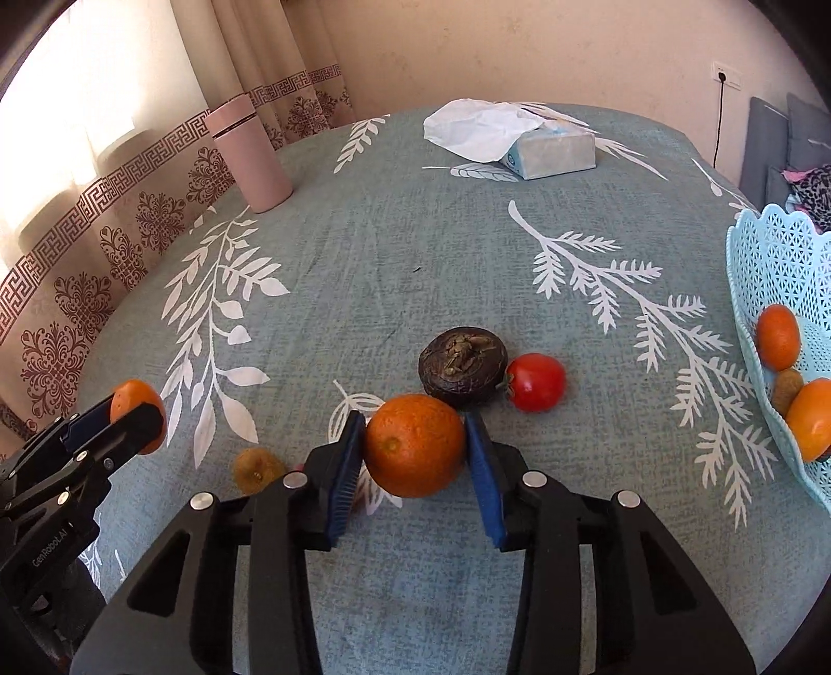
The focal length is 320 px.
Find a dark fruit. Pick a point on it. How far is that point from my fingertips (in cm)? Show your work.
Where the fingertips would meet: pixel (414, 428), depth ≈ 12.9 cm
Dark fruit: pixel (463, 364), depth ≈ 13.8 cm
Ahead = object depth − fingertip depth = 13.8 − 12.9 = 0.9 cm
Right of the fingertips ≈ 2.1 cm
Down from the fingertips ≈ -2.6 cm
Total distance = √(ahead² + right² + down²) = √(0.9² + 2.1² + (-2.6)²) = 3.5 cm
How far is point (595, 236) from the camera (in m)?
0.198
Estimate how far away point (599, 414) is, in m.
0.128
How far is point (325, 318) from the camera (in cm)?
20.9
